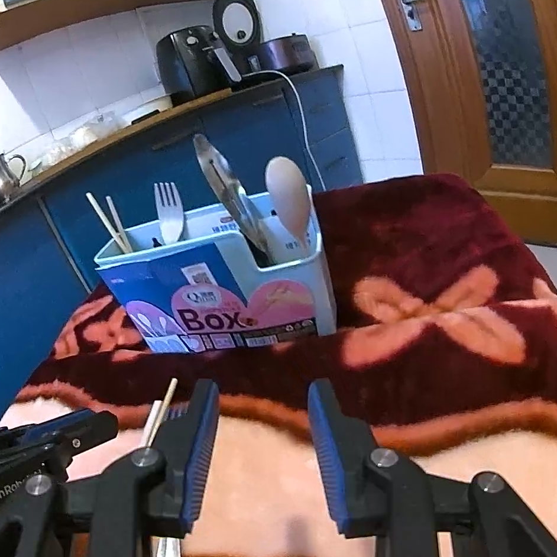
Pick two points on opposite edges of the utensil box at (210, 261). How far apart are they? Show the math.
Actual span ≈ 12.7 cm
Edge pixels: (199, 209), (228, 348)
Apparent span = sqrt((228 - 199)^2 + (348 - 209)^2) = 142 px
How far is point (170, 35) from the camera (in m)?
0.965
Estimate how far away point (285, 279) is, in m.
0.270
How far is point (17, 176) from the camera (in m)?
0.892
